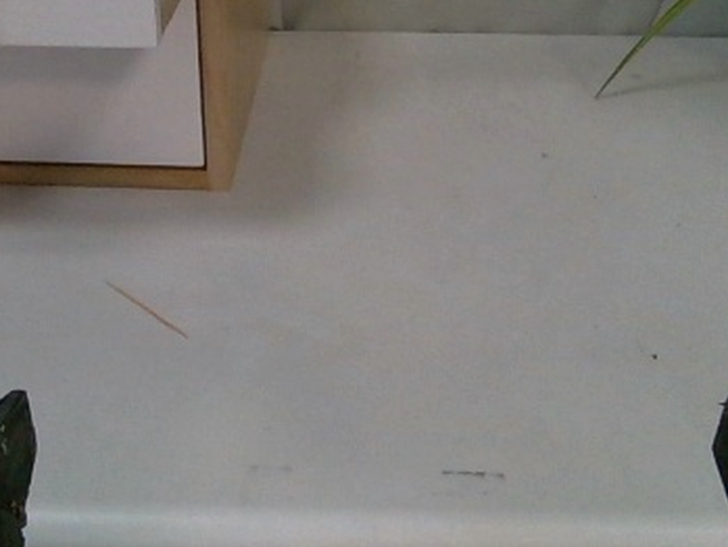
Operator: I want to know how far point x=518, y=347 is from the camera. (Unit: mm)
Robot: 346 millimeters.
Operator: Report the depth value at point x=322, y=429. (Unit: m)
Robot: 0.301 meters.
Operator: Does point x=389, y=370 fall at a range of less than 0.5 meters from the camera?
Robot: Yes.
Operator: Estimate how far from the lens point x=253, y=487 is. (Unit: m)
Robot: 0.277 meters.
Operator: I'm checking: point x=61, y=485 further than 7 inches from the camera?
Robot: Yes.
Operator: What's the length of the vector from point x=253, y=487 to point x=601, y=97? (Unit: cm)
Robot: 39.3 centimeters.
